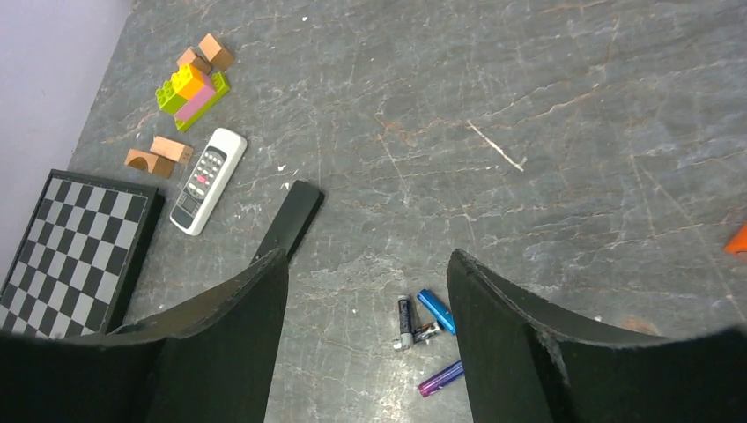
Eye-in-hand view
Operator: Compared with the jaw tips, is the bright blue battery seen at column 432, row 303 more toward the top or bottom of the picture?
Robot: Bottom
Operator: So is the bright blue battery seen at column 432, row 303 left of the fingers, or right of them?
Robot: Right
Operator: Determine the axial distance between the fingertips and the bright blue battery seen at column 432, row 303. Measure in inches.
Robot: 2.1 in
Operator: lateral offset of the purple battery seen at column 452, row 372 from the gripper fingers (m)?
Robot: 0.061 m right
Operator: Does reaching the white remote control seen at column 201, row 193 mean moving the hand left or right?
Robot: Left
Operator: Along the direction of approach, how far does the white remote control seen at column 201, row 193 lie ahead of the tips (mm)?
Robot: 223 mm
